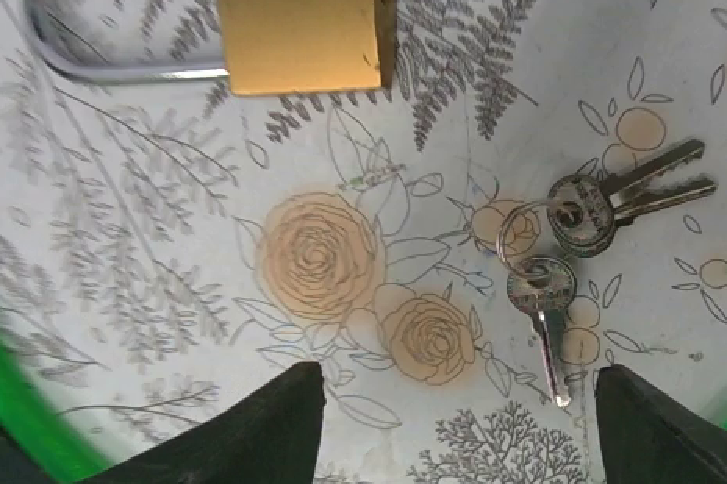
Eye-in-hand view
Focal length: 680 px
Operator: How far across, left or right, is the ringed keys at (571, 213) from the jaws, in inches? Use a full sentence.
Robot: To be in line with the ringed keys at (571, 213), the fingertips should slide 1.2 in to the right.
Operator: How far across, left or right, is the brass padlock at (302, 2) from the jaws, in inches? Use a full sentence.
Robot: To be in line with the brass padlock at (302, 2), the fingertips should slide 1.6 in to the left.
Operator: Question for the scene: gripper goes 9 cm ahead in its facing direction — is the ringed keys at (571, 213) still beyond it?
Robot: No
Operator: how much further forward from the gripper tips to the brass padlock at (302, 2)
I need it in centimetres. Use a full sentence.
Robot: Projected onto the approach axis, the distance from the fingertips to the brass padlock at (302, 2) comes to 8.9 cm.
